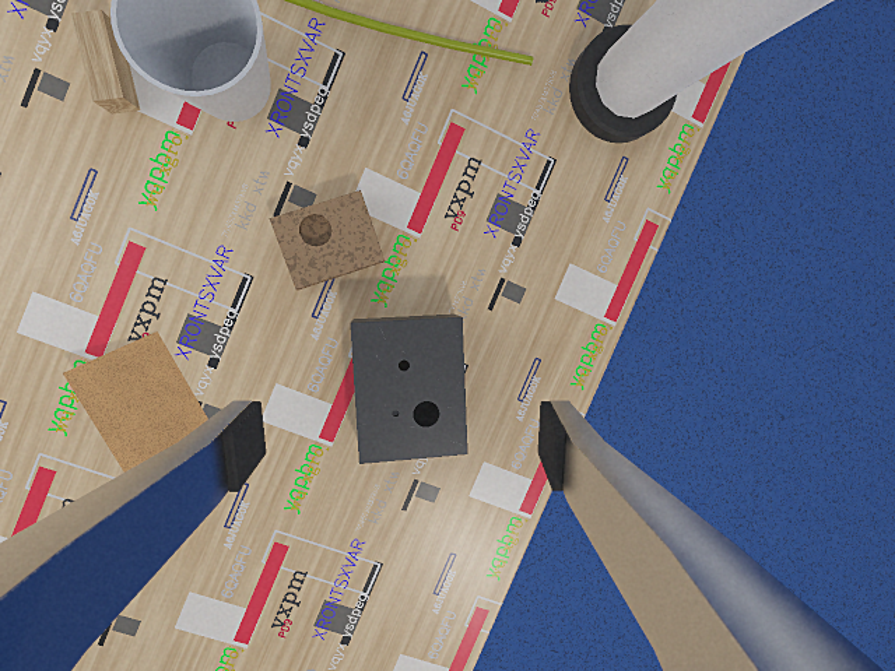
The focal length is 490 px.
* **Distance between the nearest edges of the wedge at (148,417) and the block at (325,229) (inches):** 5
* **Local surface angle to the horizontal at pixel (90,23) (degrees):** 0
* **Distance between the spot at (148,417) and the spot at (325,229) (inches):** 8
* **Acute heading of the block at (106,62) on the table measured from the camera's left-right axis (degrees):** 80
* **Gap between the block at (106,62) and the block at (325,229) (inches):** 5
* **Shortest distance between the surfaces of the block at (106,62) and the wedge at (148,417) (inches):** 7
